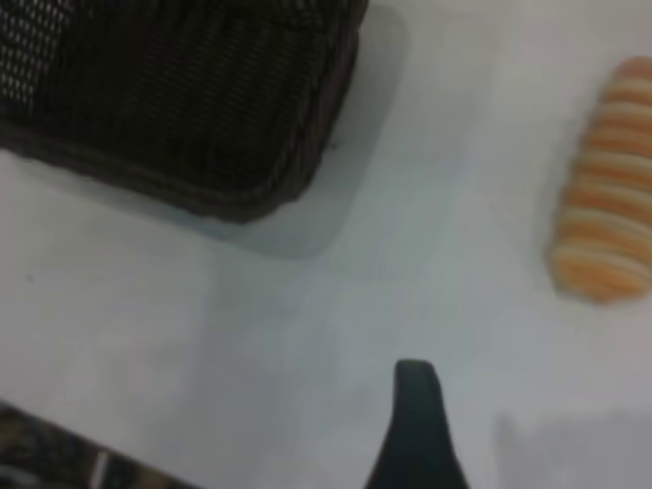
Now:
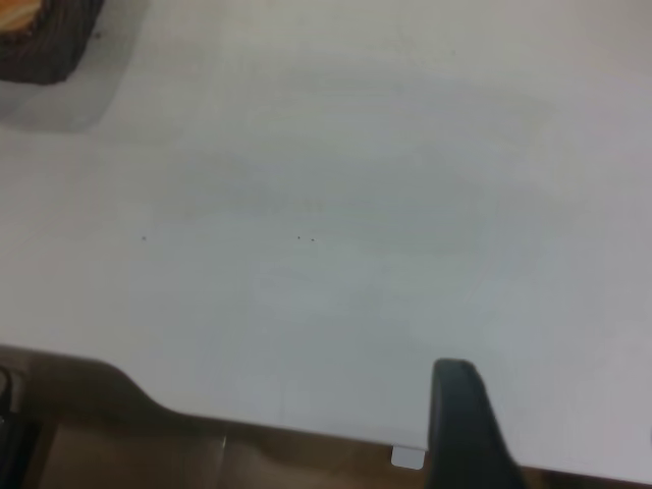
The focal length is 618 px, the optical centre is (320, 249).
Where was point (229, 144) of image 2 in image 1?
[468, 287]
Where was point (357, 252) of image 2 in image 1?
[625, 456]
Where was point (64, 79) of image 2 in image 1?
[295, 199]
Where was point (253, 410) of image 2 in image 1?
out of view
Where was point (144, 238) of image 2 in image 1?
[364, 393]
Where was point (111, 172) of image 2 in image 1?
[335, 309]
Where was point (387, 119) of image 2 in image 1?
out of view
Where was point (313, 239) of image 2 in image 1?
[566, 429]
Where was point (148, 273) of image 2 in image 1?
[365, 436]
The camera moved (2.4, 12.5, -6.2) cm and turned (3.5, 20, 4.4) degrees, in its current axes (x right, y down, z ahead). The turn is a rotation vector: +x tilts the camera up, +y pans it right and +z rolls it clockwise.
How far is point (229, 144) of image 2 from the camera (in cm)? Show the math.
Match in image 1: (468, 287)
Lens distortion: small
With the camera's turn undone = (468, 287) rotated by (-3.5, -20, -4.4) degrees = (253, 321)
Disparity in y = 321 − 144 = 177 px
Pixels from centre = 321 − 249 = 72 px
Depth = (focal length × move down − pixels from centre × move ahead) ÷ disparity = (618 × 12.5 − 72 × (-6.2)) ÷ 177 = (7725 − (-446.4)) ÷ 177 = 8171.4 ÷ 177 = 46.2 cm
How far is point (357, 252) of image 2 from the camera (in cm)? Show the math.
Match in image 1: (625, 456)
Lens distortion: small
With the camera's turn undone = (625, 456) rotated by (-3.5, -20, -4.4) degrees = (406, 461)
Disparity in y = 461 − 252 = 209 px
Pixels from centre = 461 − 249 = 212 px
Depth = (focal length × move down − pixels from centre × move ahead) ÷ disparity = (618 × 12.5 − 212 × (-6.2)) ÷ 209 = (7725 − (-1314.4)) ÷ 209 = 9039.4 ÷ 209 = 43.3 cm
